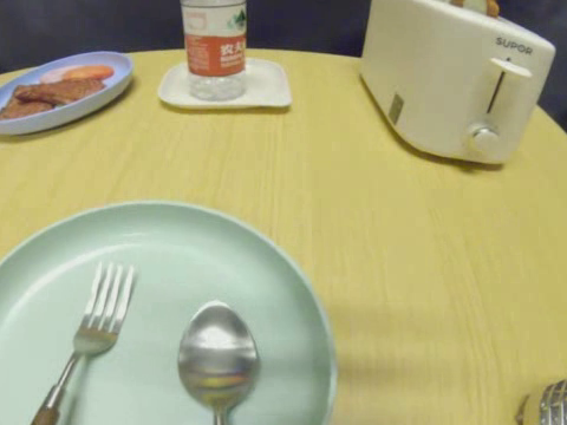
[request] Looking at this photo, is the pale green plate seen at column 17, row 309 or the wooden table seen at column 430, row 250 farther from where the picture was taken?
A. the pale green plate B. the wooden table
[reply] B. the wooden table
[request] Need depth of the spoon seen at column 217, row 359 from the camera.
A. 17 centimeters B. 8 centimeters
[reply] A. 17 centimeters
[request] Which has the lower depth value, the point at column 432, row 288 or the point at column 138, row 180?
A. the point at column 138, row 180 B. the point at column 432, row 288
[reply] B. the point at column 432, row 288
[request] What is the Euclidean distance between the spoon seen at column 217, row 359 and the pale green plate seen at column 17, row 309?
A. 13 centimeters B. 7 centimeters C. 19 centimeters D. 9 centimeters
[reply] A. 13 centimeters
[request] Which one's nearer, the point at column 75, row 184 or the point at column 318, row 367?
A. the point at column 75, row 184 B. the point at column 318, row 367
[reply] B. the point at column 318, row 367
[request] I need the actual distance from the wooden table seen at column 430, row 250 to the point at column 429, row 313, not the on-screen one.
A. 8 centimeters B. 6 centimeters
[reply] B. 6 centimeters
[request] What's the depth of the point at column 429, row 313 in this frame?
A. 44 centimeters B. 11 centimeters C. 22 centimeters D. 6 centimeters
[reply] C. 22 centimeters
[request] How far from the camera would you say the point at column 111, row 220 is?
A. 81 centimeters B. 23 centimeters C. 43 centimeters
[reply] B. 23 centimeters
